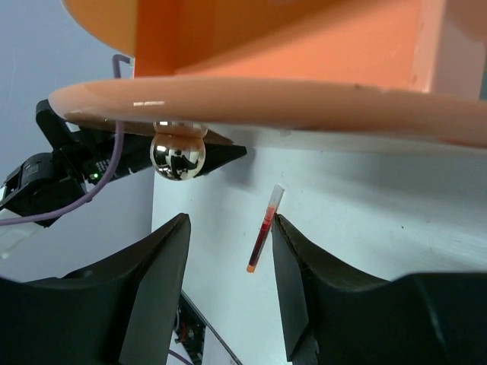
On which side, left or right, of the fingers is the silver round knob near <178, 157>?
Answer:
Left
For this image, determine the depth of the silver round knob near <178, 157>. Give it in cm.
Answer:
12.0 cm
